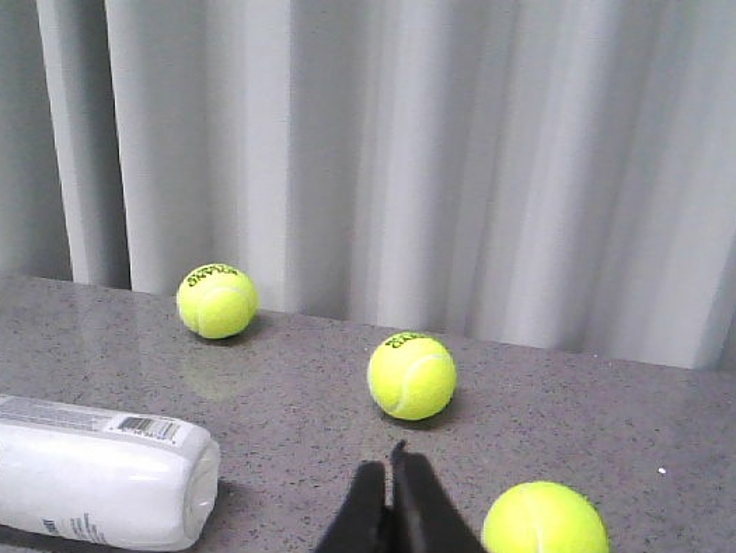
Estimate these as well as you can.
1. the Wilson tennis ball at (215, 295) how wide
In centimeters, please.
6.7
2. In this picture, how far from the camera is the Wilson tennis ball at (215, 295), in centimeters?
58.9
